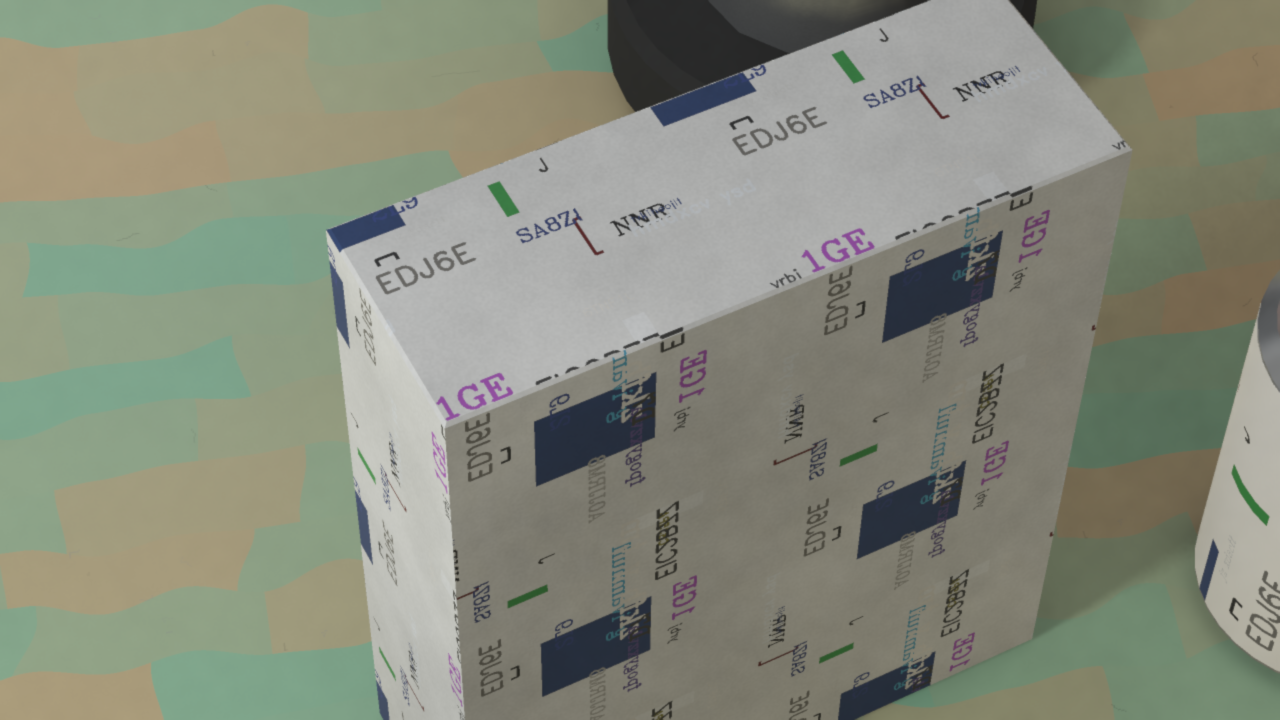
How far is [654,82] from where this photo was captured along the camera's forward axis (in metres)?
0.91

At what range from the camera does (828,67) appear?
678 mm

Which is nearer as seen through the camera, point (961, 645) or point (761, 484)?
point (761, 484)

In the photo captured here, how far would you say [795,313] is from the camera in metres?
0.65

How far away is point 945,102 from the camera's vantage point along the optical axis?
0.67m

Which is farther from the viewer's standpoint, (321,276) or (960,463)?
(321,276)

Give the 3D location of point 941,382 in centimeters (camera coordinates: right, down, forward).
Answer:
(6.9, 0.5, 69.8)

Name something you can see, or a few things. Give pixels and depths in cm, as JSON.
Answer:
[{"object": "box", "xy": [733, 386], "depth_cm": 65.7}]

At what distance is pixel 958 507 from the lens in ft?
2.45

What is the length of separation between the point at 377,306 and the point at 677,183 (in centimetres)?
7.2

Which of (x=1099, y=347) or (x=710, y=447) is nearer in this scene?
(x=710, y=447)

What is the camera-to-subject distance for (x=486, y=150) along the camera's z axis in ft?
3.04

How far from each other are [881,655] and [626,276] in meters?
0.18

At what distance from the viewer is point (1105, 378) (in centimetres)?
87.6

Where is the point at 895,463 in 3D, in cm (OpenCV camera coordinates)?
(6.0, 2.4, 71.5)

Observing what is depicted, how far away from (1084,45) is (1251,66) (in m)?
0.05

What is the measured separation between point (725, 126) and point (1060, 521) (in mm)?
225

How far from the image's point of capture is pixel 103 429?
33.92 inches
